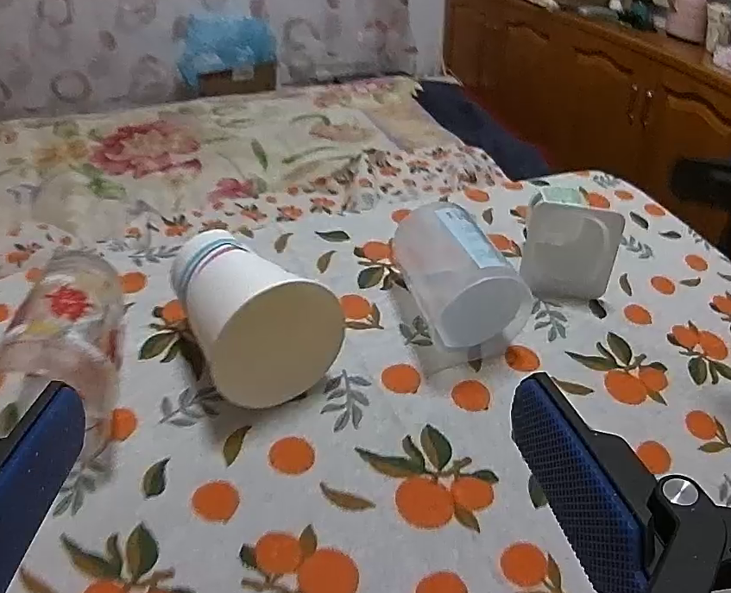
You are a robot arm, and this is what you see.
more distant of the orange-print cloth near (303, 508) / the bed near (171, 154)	the bed
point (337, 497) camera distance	22.4 cm
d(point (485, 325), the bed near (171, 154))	97.9 cm
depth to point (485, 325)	28.7 cm
